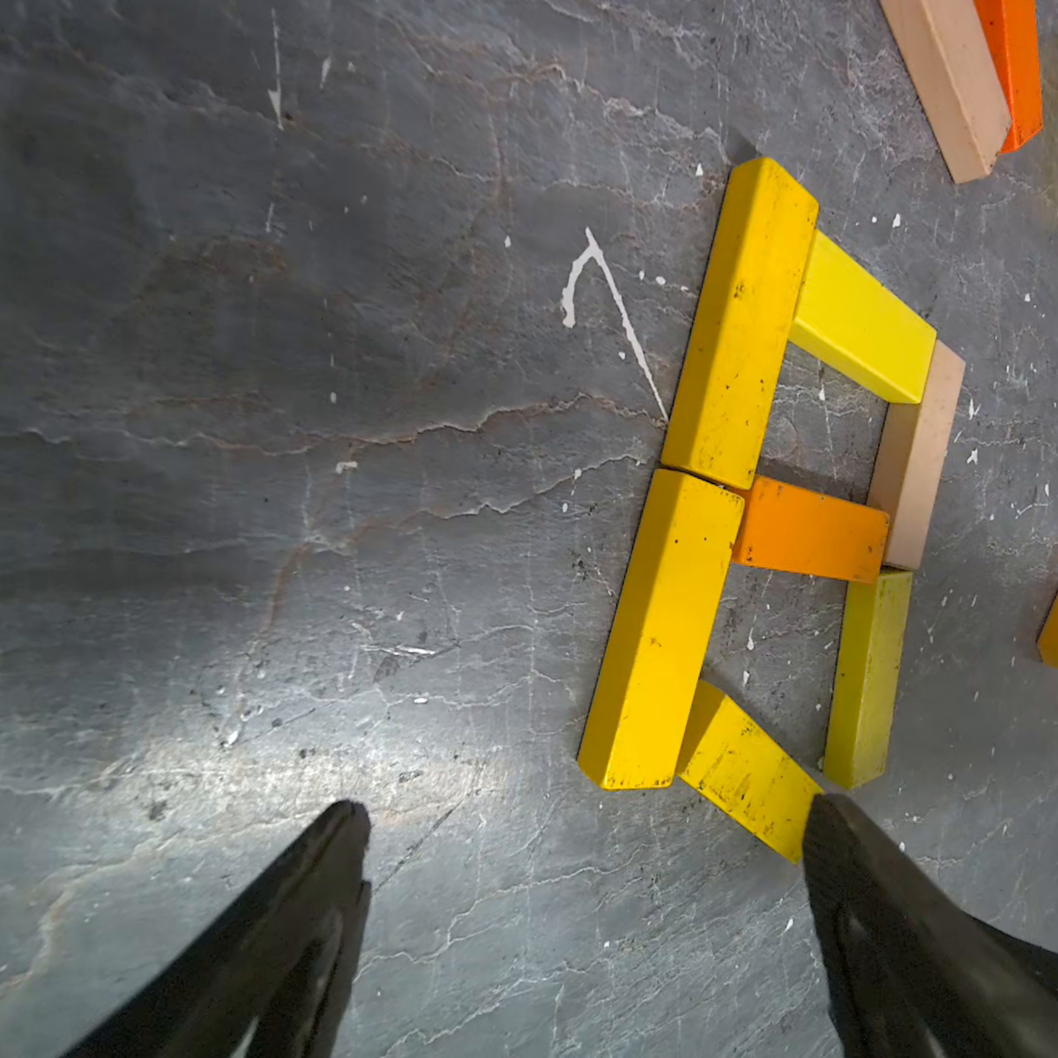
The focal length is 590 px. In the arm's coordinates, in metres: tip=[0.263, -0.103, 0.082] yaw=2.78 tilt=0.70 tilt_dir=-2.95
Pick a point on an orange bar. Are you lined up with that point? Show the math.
Orange bar: at (808, 540)
Where the gripper would land if it went straight down: (430, 686)
Gap right in the picture ≈ 0.135 m
Gap up in the picture ≈ 0.023 m
Picture right, in the arm's axes = (cos(yaw), sin(yaw)) = (cos(2.78), sin(2.78)) = (-0.935, 0.354)
Picture up, in the arm's axes = (-sin(yaw), cos(yaw)) = (-0.354, -0.935)
Move = gap right * picture right + gap up * picture up = 0.135 * (-0.935, 0.354) + 0.023 * (-0.354, -0.935) = (-0.134, 0.026) m
New position = tip + move = (0.263, -0.103) + (-0.134, 0.026) = (0.129, -0.077) m
Length of the move = sqrt((-0.134)^2 + 0.026^2) = 0.136 m
Lined up (within 0.02 m)? 0.136 >= 0.02, so no
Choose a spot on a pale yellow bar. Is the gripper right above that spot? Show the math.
Pale yellow bar: at (862, 330)
Where the gripper would land if it went straight down: (430, 686)
Gap right in the picture ≈ 0.157 m
Gap up in the picture ≈ 0.094 m
Picture right, in the arm's axes = (cos(yaw), sin(yaw)) = (cos(2.78), sin(2.78)) = (-0.935, 0.354)
Picture up, in the arm's axes = (-sin(yaw), cos(yaw)) = (-0.354, -0.935)
Move = gap right * picture right + gap up * picture up = 0.157 * (-0.935, 0.354) + 0.094 * (-0.354, -0.935) = (-0.180, -0.032) m
New position = tip + move = (0.263, -0.103) + (-0.180, -0.032) = (0.083, -0.135) m
Length of the move = sqrt((-0.180)^2 + (-0.032)^2) = 0.183 m
Lined up (within 0.02 m)? 0.183 >= 0.02, so no
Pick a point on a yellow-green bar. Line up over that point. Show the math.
Yellow-green bar: at (868, 678)
Where the gripper would land if it went straight down: (430, 686)
Gap right in the picture ≈ 0.184 m
Gap up in the picture ≈ -0.037 m
Picture right, in the arm's axes = (cos(yaw), sin(yaw)) = (cos(2.78), sin(2.78)) = (-0.935, 0.354)
Picture up, in the arm's axes = (-sin(yaw), cos(yaw)) = (-0.354, -0.935)
Move = gap right * picture right + gap up * picture up = 0.184 * (-0.935, 0.354) + (-0.037) * (-0.354, -0.935) = (-0.159, 0.100) m
New position = tip + move = (0.263, -0.103) + (-0.159, 0.100) = (0.104, -0.003) m
Length of the move = sqrt((-0.159)^2 + 0.100^2) = 0.188 m
Lined up before moving (within 0.02 m)? 0.188 >= 0.02, so no
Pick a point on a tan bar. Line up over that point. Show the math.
Tan bar: at (918, 458)
Where the gripper would land if it went straight down: (430, 686)
Gap right in the picture ≈ 0.206 m
Gap up in the picture ≈ 0.049 m
Picture right, in the arm's axes = (cos(yaw), sin(yaw)) = (cos(2.78), sin(2.78)) = (-0.935, 0.354)
Picture up, in the arm's axes = (-sin(yaw), cos(yaw)) = (-0.354, -0.935)
Move = gap right * picture right + gap up * picture up = 0.206 * (-0.935, 0.354) + 0.049 * (-0.354, -0.935) = (-0.210, 0.027) m
New position = tip + move = (0.263, -0.103) + (-0.210, 0.027) = (0.053, -0.076) m
Length of the move = sqrt((-0.210)^2 + 0.027^2) = 0.212 m
Lined up before moving (within 0.02 m)? 0.212 >= 0.02, so no
